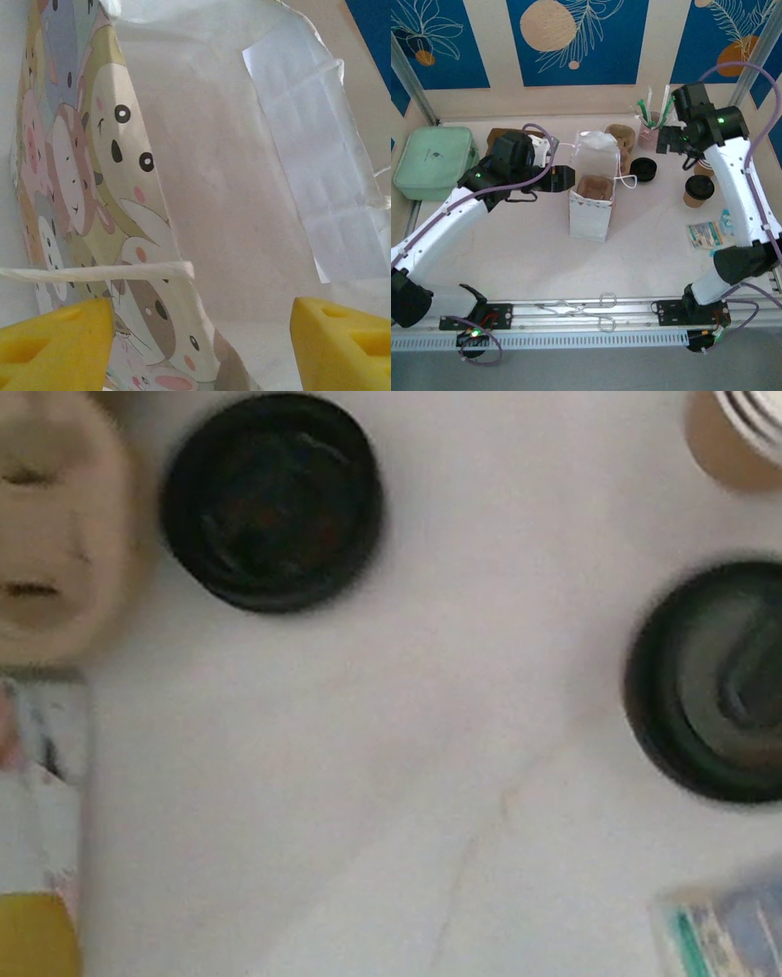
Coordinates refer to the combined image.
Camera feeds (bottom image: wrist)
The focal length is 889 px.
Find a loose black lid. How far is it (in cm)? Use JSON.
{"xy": [271, 502], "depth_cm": 37.0}
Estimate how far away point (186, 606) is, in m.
0.392
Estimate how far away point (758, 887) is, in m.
0.388
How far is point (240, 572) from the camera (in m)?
0.356
